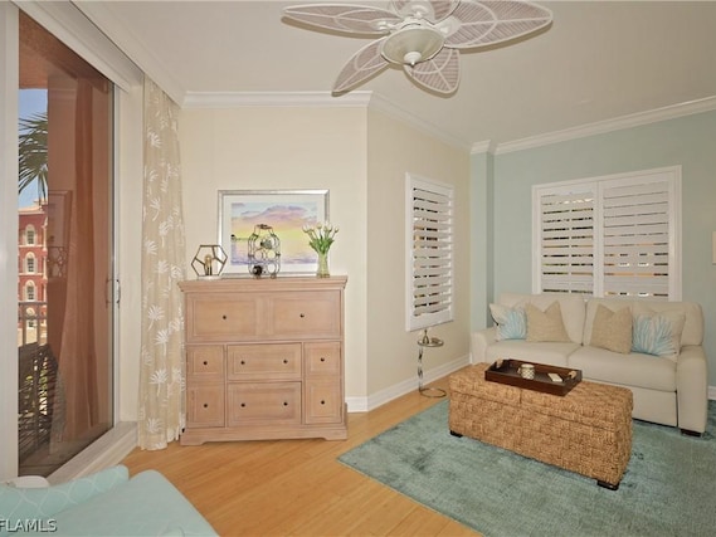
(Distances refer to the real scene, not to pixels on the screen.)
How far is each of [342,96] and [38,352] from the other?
297 cm

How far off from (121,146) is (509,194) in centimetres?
437

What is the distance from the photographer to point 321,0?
2.39 metres

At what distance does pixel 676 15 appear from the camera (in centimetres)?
229

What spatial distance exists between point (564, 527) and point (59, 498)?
7.71 feet

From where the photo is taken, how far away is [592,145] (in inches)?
168

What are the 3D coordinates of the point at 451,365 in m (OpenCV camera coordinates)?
(1.18, 1.22, 4.62)

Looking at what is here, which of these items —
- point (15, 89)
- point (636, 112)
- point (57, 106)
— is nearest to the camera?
point (15, 89)

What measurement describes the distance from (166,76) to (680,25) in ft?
12.2

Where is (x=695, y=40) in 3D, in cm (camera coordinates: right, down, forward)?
(240, -162, 255)

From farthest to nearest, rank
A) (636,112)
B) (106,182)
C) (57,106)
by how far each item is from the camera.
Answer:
1. (636,112)
2. (106,182)
3. (57,106)

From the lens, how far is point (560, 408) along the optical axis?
2375 mm

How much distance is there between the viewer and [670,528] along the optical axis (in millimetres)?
1891

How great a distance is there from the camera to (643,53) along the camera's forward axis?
2712 mm

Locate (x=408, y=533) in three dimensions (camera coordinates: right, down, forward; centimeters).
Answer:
(27, 139, 193)

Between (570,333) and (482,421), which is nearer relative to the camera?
(482,421)

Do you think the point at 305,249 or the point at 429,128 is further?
the point at 429,128

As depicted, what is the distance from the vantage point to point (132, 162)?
313cm

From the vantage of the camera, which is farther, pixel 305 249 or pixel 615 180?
pixel 615 180

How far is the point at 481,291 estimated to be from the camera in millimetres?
4881

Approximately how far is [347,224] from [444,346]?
2059 mm

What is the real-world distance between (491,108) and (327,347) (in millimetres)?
2908

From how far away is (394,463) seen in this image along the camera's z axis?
2.58 meters
